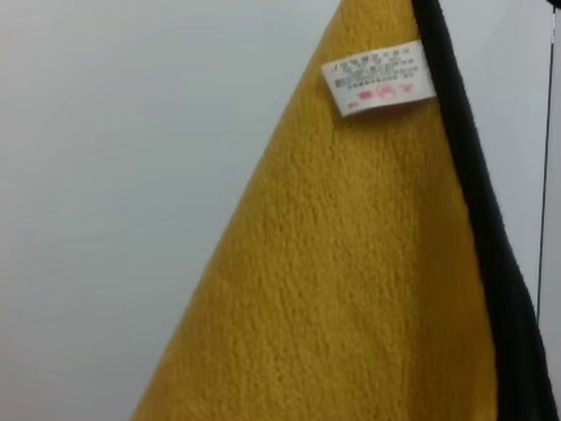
depth order the spot at pixel (228, 177) vs the spot at pixel (451, 4) - farther: spot at pixel (451, 4)
range delta the spot at pixel (522, 17) minus the spot at pixel (108, 411) (millimeters): 426
the spot at pixel (26, 21) depth value (millimeters): 488
the spot at pixel (17, 68) observed depth (millimeters): 480
the spot at pixel (139, 163) distance from viewpoint (millimeters): 532
